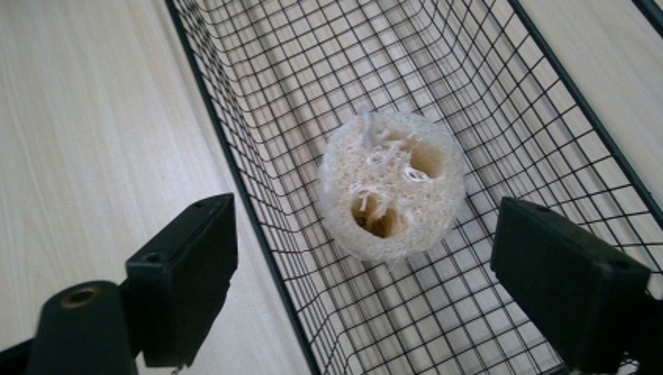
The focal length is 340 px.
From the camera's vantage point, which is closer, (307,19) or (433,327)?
(433,327)

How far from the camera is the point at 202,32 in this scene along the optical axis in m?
0.254

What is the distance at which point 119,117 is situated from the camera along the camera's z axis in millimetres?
249

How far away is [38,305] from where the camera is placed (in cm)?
22.6

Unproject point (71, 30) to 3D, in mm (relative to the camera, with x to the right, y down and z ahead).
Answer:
(-207, -125, 269)

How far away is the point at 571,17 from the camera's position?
229mm

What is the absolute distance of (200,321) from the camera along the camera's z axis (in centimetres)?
7.6

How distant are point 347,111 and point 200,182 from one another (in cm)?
11.2

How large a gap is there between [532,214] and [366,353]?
0.504 ft

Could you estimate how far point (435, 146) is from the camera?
5.36 inches

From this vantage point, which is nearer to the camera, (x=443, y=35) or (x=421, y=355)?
(x=421, y=355)

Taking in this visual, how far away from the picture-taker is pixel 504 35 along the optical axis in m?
0.231

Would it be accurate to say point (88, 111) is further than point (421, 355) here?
Yes

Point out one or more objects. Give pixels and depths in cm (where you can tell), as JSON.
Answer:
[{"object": "basket", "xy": [258, 219]}, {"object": "loofah", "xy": [391, 186], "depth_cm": 13.8}]

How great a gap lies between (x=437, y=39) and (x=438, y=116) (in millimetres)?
55

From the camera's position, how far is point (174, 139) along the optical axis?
0.241 m

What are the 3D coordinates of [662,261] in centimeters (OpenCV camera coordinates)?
(19.1, 4.3, 19.5)

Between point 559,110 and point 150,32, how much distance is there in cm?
29.8
